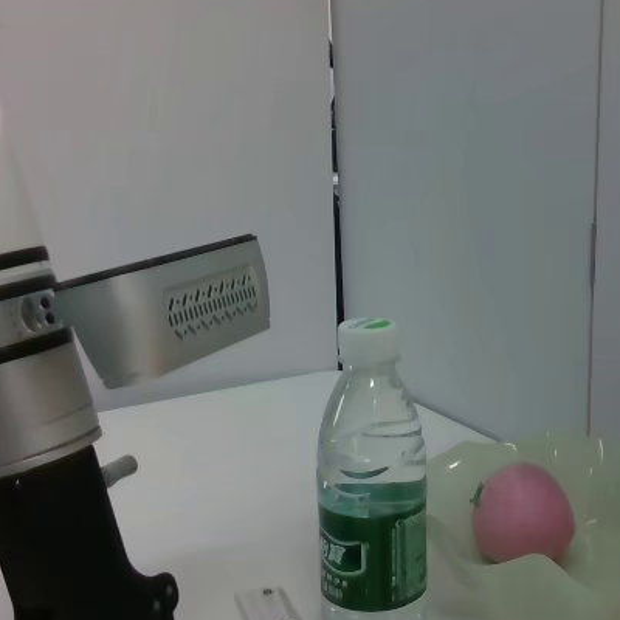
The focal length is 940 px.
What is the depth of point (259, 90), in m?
0.952
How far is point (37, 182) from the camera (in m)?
0.878
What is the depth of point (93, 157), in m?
0.894
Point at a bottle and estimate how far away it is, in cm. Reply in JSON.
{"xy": [372, 450], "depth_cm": 48.9}
